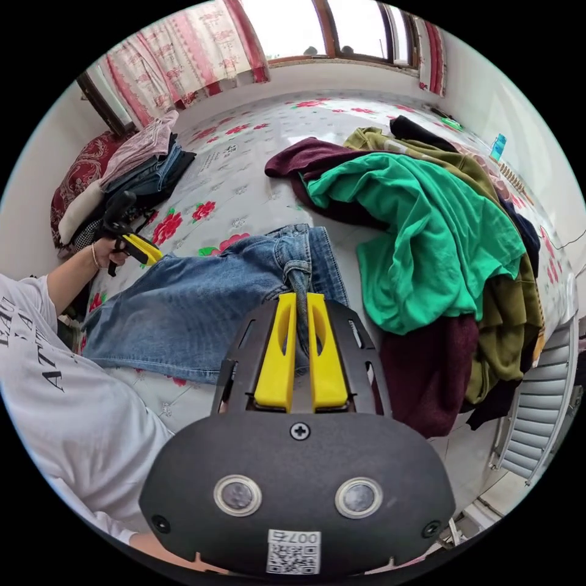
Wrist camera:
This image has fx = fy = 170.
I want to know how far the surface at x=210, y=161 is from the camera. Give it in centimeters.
74.2 cm.
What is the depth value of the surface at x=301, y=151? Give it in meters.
It's 0.480 m away.
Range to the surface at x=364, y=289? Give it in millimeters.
361 mm from the camera.
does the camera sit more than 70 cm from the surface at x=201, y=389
no
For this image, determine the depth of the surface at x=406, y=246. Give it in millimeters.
The depth is 222 mm.
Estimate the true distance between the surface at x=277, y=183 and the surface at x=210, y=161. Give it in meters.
0.612 m or so.
